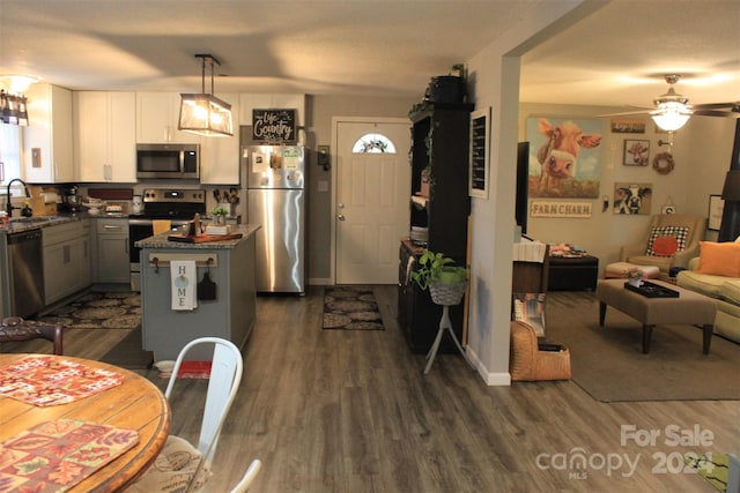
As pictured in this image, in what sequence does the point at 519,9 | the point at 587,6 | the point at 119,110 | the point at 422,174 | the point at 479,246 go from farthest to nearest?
1. the point at 119,110
2. the point at 422,174
3. the point at 479,246
4. the point at 519,9
5. the point at 587,6

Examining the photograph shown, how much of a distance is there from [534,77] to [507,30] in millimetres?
1874

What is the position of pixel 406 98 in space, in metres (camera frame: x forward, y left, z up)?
(7.07, -0.44, 1.80)

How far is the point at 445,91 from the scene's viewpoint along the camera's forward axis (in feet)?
14.6

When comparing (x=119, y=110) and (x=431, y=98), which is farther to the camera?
(x=119, y=110)

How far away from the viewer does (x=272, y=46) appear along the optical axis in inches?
169

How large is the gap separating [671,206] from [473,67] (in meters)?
4.63

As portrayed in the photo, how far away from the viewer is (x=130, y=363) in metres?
4.28

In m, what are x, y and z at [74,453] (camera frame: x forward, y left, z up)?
(1.47, 0.75, -0.52)

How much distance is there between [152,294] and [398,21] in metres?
2.50

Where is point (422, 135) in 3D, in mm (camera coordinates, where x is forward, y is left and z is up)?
(5344, -484, 1022)

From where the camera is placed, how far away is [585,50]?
13.9ft

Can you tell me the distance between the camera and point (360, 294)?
6.77 metres

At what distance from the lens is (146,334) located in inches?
163

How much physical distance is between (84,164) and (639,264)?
6.78 metres

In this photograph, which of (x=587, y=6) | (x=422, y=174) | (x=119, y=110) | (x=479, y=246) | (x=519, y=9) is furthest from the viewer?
(x=119, y=110)

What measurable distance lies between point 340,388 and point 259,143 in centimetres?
369

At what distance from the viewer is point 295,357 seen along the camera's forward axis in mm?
4527

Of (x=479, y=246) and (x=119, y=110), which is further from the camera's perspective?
(x=119, y=110)

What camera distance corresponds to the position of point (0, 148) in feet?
20.4

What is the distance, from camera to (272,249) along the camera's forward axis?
663 centimetres

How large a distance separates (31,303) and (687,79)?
636cm

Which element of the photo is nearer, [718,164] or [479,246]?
[479,246]
